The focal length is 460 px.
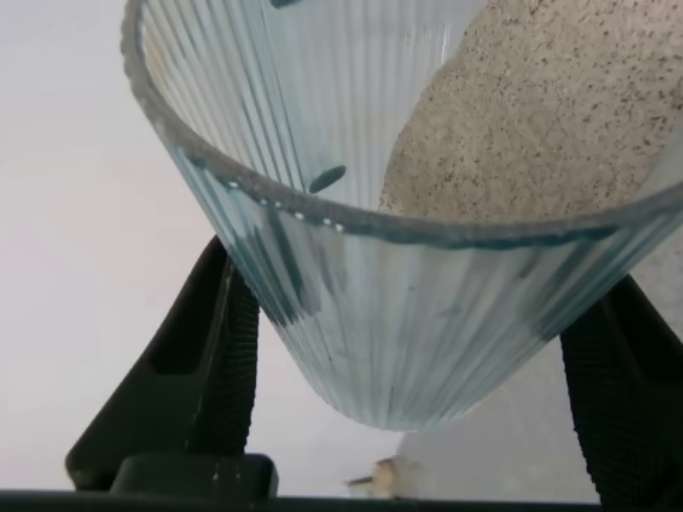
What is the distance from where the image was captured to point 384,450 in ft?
3.354

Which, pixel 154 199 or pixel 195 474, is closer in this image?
pixel 195 474

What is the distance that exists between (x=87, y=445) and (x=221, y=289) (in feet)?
0.117

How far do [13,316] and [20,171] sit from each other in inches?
7.40

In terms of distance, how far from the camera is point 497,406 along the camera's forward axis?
48.6cm

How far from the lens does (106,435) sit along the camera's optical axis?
0.071 m

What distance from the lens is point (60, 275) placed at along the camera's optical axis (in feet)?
1.555

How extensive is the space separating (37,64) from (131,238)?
17.0cm

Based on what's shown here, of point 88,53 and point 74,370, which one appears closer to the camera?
point 88,53

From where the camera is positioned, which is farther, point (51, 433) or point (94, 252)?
point (51, 433)

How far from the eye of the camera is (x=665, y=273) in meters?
0.243

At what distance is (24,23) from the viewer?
0.321m

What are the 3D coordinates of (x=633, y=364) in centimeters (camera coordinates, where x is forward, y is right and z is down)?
(7.8, 5.2, 1.9)

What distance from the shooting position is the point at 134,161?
40.5cm

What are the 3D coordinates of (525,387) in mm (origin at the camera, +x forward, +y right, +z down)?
(419, 172, 122)

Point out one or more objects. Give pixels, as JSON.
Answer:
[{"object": "cup", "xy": [444, 214]}]

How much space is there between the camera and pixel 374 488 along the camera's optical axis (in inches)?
44.79
